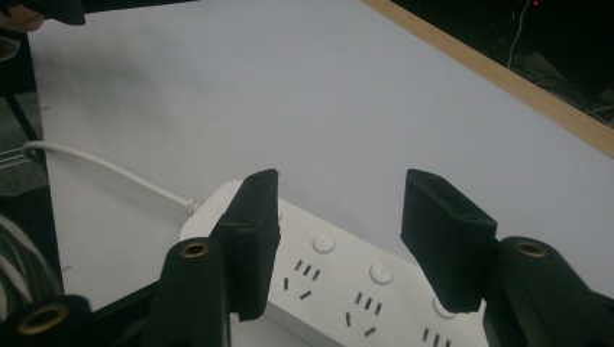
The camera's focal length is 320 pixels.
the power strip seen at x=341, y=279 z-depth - 19.5 centimeters
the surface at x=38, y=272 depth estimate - 27.3 centimeters
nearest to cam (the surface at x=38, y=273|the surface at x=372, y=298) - the surface at x=372, y=298
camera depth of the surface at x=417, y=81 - 41.4 centimeters
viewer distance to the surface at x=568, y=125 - 37.8 centimeters
